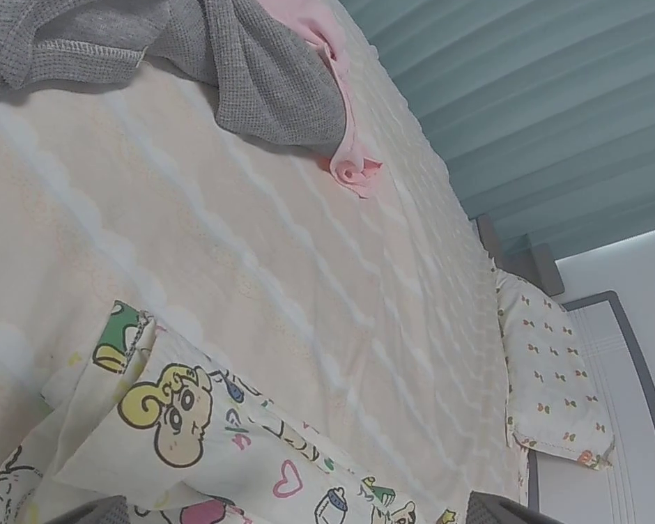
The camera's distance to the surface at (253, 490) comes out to 0.147 metres.
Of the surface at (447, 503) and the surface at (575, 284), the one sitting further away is the surface at (575, 284).
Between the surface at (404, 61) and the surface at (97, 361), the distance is 1.410 metres.
